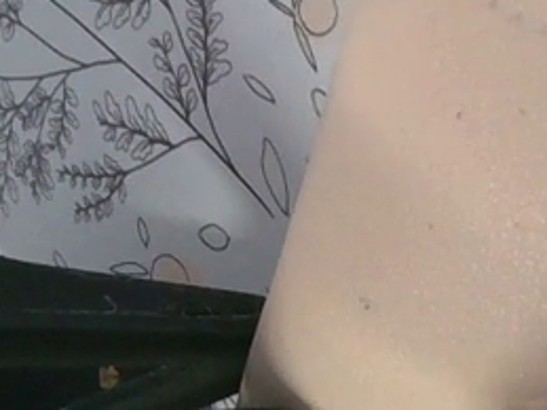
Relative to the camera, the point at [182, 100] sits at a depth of 14.9 centimeters.
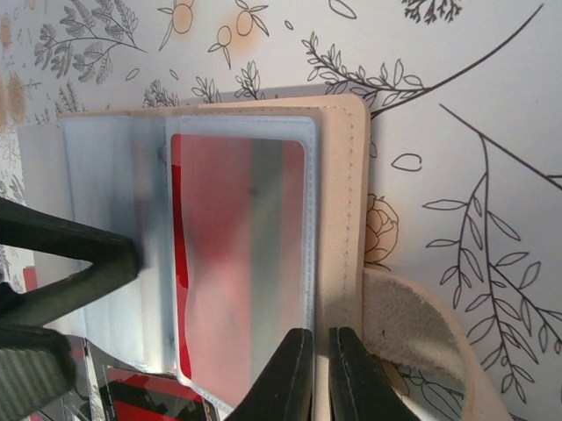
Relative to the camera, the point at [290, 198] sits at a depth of 9.5 centimeters.
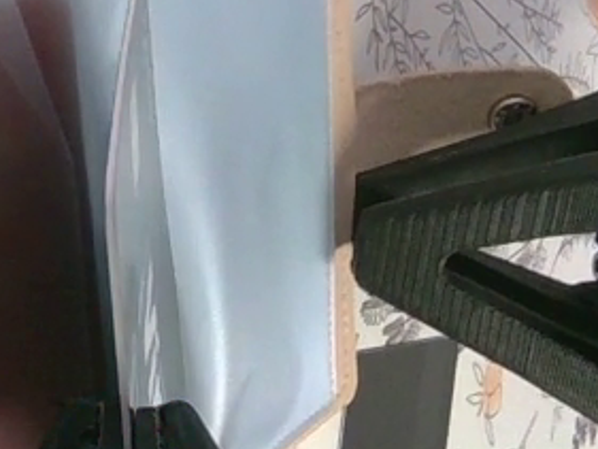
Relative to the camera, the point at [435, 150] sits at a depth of 18.6 centimeters.
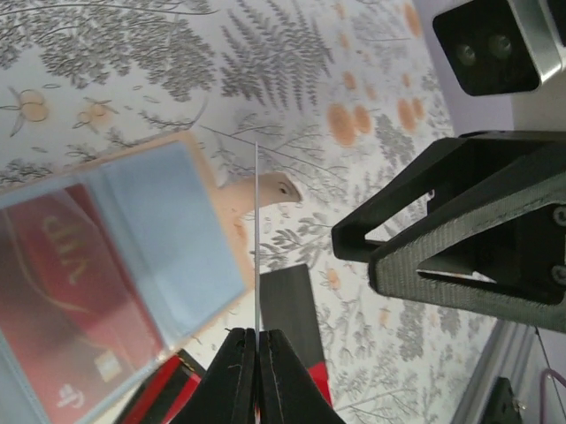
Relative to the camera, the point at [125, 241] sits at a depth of 17.4 centimeters.
